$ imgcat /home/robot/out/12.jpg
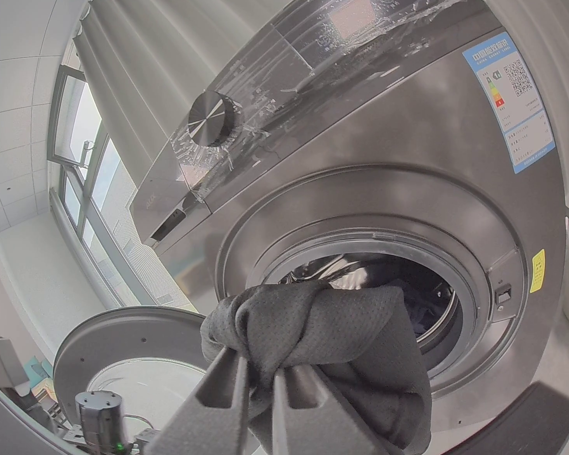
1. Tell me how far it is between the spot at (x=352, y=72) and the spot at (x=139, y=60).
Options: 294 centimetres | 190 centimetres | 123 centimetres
123 centimetres
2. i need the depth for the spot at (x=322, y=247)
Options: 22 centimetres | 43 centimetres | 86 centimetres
22 centimetres
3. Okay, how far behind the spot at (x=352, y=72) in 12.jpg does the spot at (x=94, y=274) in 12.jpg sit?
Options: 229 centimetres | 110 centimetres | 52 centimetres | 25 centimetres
229 centimetres
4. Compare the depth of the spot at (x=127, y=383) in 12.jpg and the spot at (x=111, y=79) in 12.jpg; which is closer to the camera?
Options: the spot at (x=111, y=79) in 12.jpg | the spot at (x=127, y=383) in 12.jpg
the spot at (x=127, y=383) in 12.jpg
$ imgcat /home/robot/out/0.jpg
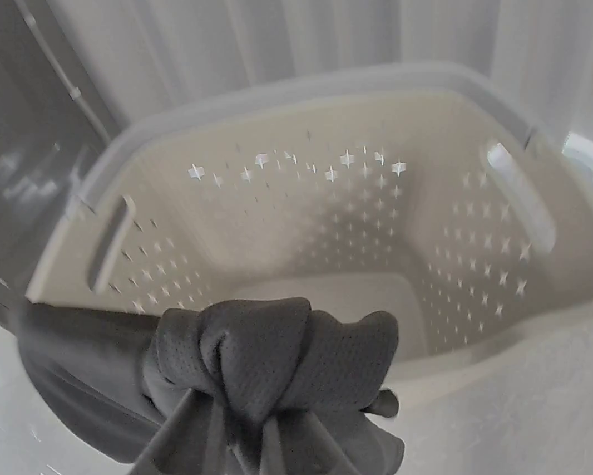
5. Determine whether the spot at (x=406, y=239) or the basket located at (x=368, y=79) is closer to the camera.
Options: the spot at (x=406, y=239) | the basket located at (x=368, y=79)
the basket located at (x=368, y=79)
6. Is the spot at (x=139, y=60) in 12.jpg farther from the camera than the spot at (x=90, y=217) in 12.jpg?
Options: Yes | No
No
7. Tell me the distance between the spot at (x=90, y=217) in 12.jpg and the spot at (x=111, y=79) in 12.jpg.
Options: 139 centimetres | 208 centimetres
208 centimetres
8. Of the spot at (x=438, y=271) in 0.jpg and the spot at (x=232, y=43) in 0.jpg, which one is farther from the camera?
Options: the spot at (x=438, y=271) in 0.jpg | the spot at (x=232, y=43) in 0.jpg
the spot at (x=232, y=43) in 0.jpg
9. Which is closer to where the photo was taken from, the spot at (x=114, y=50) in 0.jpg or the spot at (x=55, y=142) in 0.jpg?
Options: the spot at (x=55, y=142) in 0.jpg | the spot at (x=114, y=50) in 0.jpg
the spot at (x=55, y=142) in 0.jpg
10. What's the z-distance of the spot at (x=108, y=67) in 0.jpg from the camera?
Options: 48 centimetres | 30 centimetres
48 centimetres
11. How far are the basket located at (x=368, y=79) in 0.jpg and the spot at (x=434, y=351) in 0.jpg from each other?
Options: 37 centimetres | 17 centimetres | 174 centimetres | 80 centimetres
37 centimetres
